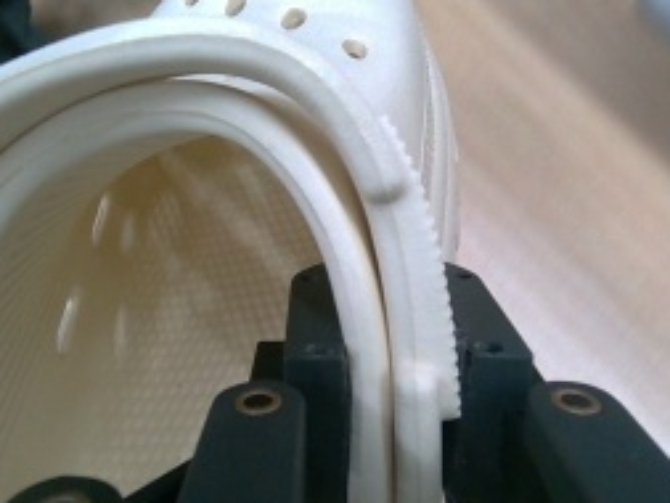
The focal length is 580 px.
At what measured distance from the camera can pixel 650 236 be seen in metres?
0.22

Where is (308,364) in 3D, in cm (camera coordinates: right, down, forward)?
(-0.3, 1.5, 7.5)

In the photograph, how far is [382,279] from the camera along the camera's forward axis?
0.08 m

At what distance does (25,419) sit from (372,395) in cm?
8.8

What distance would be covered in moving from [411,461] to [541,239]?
172 millimetres

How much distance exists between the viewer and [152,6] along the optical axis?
29.8 cm

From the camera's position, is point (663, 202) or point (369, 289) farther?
point (663, 202)

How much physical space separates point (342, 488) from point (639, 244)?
19.1cm

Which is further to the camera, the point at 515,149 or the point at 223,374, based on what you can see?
the point at 515,149

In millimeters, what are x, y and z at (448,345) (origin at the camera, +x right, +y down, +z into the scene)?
(15, 13, 77)

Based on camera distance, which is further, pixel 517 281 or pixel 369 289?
pixel 517 281

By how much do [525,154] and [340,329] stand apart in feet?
0.61

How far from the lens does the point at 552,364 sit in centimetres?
21.2

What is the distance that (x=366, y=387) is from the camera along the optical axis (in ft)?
0.25

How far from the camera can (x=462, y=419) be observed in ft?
0.25

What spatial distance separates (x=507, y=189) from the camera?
238mm

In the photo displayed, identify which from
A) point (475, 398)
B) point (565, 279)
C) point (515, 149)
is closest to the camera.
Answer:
point (475, 398)

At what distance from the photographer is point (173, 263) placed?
0.560 ft

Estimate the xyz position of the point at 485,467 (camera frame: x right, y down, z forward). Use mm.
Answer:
(20, 29, 77)

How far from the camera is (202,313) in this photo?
0.547 feet

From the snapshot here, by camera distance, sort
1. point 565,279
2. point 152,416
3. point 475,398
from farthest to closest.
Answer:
point 565,279
point 152,416
point 475,398

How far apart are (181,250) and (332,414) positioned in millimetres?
109
